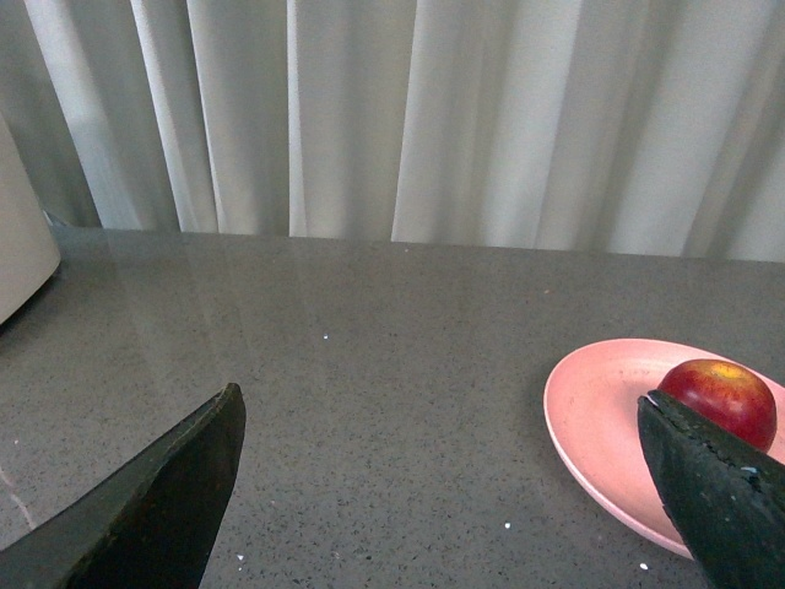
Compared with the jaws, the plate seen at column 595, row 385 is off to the right.
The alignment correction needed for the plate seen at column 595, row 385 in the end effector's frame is 7 in to the right and 9 in down.
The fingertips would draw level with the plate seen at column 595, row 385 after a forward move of 11 in.
